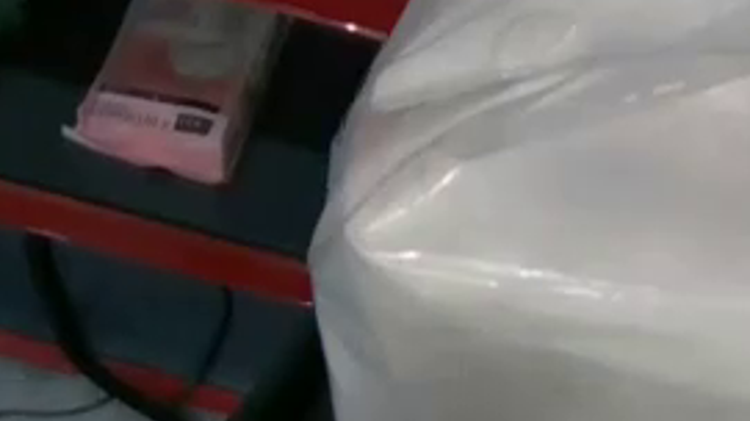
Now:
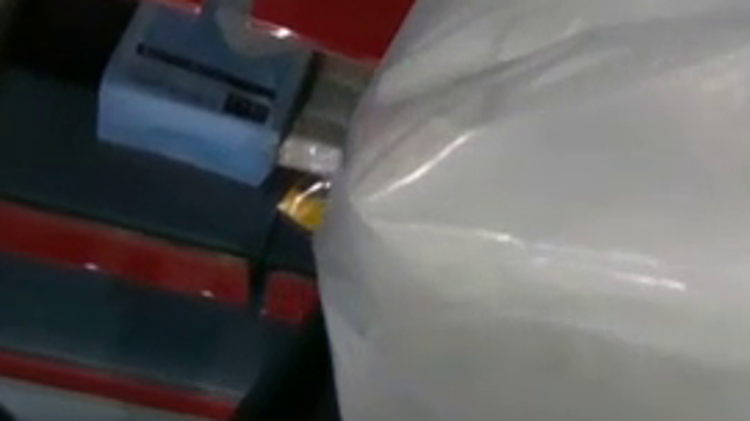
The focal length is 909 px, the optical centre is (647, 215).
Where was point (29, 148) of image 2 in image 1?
[274, 202]
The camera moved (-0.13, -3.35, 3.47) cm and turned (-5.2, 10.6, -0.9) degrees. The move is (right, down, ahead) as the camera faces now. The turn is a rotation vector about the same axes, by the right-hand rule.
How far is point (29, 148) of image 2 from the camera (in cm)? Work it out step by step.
In image 1: (274, 202)
Lens distortion: small
With the camera's turn undone = (274, 202) rotated by (5.2, -10.6, 0.9) degrees = (56, 105)
Disparity in y = 105 - 148 = -43 px
Pixels from centre = 105 - 215 = -110 px
Depth = (focal length * move down - pixels from centre * move ahead) / disparity = (909 * (-3.35) - (-110) * 3.47) / (-43) = (-3045.15 - (-381.7)) / (-43) = -2663.45 / (-43) = 61.9 cm
